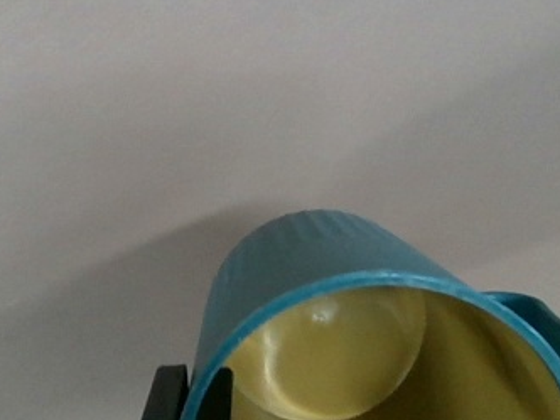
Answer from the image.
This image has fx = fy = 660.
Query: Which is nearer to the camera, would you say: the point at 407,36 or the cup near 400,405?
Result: The cup near 400,405
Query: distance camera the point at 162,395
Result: Approximately 146 mm
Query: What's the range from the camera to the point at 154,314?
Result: Approximately 305 mm
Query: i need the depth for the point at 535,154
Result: Approximately 300 mm
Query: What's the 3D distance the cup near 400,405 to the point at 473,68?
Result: Approximately 147 mm
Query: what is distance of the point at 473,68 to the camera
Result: Approximately 283 mm
